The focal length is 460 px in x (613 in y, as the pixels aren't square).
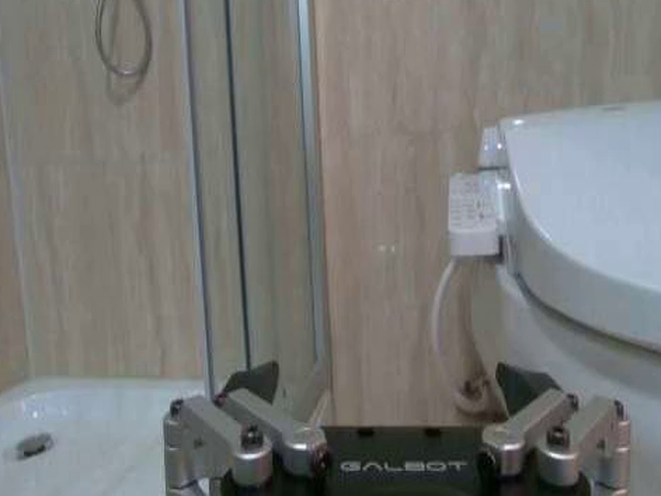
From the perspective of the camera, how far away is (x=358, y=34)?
102.6 centimetres

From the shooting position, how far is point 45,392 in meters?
1.249

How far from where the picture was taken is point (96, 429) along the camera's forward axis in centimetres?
112.8

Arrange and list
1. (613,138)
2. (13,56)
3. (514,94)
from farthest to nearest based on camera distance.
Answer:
(13,56)
(514,94)
(613,138)

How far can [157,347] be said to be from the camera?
1.217 metres

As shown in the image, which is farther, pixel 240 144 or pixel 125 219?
pixel 125 219

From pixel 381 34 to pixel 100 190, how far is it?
77.0cm

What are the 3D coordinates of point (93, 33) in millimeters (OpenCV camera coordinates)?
(-587, -403, 1168)

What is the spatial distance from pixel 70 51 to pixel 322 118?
662 mm

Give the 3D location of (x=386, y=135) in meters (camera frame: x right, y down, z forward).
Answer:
(0.133, -0.195, 1.036)

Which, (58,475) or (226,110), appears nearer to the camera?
(226,110)

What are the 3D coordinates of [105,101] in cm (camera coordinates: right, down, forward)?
(-55.9, -27.7, 118.0)

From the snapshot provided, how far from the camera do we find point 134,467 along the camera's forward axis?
0.974 m

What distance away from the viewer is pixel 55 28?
3.899ft

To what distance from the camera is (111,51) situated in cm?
116.2

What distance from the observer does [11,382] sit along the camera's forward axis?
50.11 inches

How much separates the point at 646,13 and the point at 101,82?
49.65 inches

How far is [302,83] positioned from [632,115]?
67.2 cm

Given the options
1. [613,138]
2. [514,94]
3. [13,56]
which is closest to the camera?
[613,138]

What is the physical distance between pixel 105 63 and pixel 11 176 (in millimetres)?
354

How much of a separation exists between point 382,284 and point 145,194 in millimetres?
619

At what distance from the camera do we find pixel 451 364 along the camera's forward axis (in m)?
1.050

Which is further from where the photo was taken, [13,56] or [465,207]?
[13,56]
